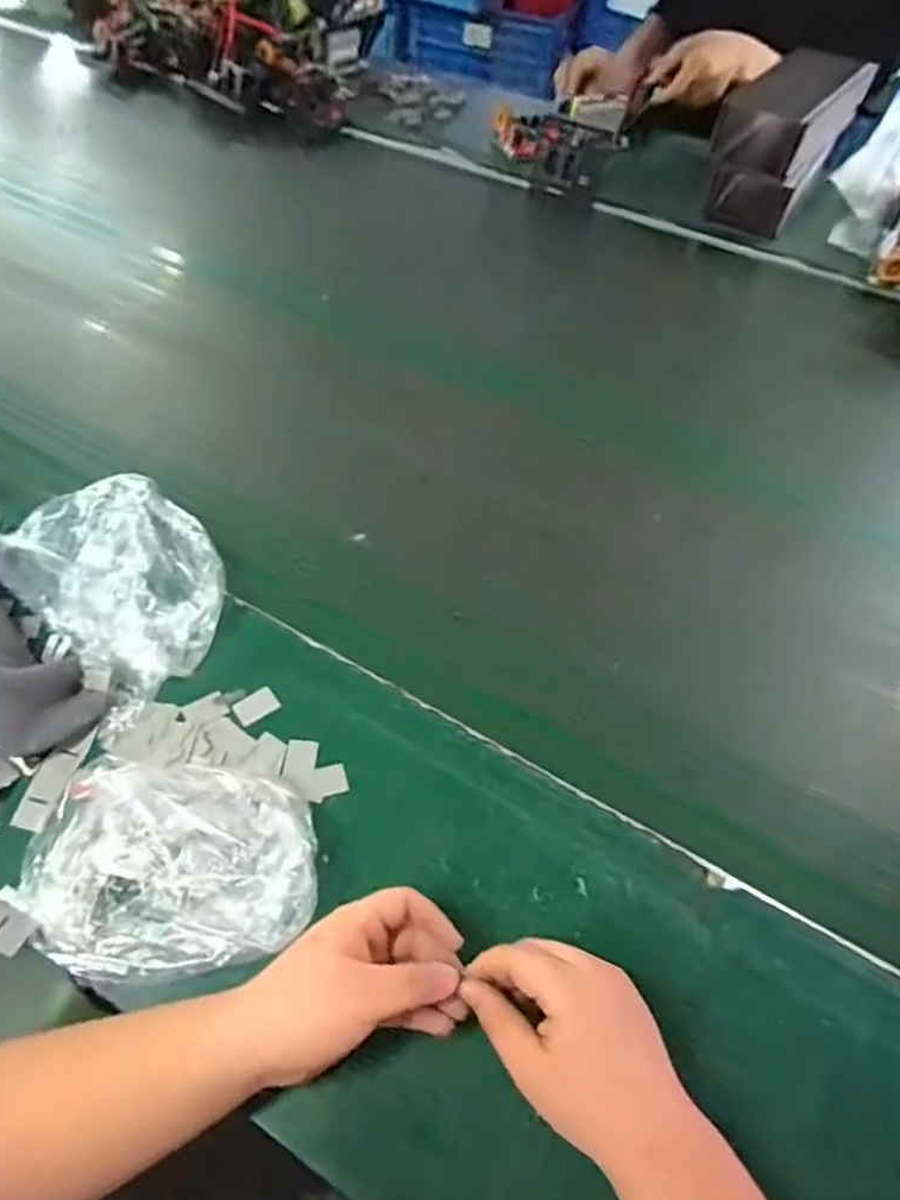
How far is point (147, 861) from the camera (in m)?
0.45
